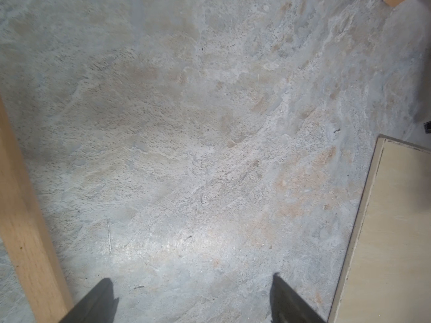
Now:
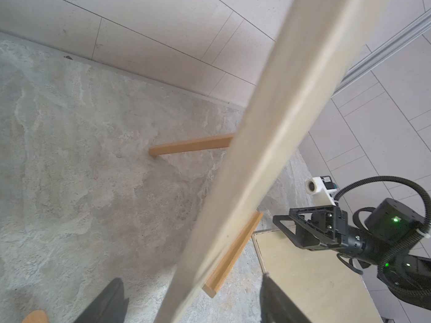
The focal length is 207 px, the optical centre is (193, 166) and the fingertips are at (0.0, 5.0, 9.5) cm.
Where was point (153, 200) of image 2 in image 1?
out of view
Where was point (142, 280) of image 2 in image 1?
[182, 123]
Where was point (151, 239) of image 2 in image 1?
[215, 64]
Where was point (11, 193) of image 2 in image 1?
out of view
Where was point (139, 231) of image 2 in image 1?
[198, 39]
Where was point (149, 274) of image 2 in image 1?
[194, 119]
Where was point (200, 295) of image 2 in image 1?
[260, 183]
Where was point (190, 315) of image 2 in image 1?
[235, 200]
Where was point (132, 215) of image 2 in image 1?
[193, 0]
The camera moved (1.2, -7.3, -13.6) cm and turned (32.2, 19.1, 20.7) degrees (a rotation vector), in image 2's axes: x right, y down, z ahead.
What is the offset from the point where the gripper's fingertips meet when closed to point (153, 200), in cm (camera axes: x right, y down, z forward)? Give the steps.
In image 1: out of view, so can't triangulate
Estimated depth ≈ 34.6 cm
Right of the camera ≈ -6.6 cm
Down from the camera ≈ 5.3 cm
Offset = (right, down, depth) − fingertips = (-6.6, 5.3, 34.6) − (0.0, 5.0, 9.5) = (-6.6, 0.3, 25.1) cm
Would closing now pinch that exact spot? no
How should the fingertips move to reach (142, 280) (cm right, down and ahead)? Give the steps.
In image 1: (182, 123)
Lens distortion: small
With the camera's turn undone = (182, 123) rotated by (-32.2, -19.1, -20.7) degrees = (112, 266)
Parallax in x = 112 − 142 = -30 px
Pixels from centre = 112 − 193 = -81 px
Depth = (focal length × move right − pixels from centre × move ahead) / parallax = (207 × 1.2 − (-81) × (-13.6)) / (-30) = (248.4 − 1101.6) / (-30) = -853.2 / (-30) = 28.4 cm
Right of the camera ≈ -6.9 cm
Down from the camera ≈ 14.7 cm
Offset = (right, down, depth) − fingertips = (-6.9, 14.7, 28.4) − (0.0, 5.0, 9.5) = (-6.9, 9.7, 18.9) cm
Would closing now pinch that exact spot? no
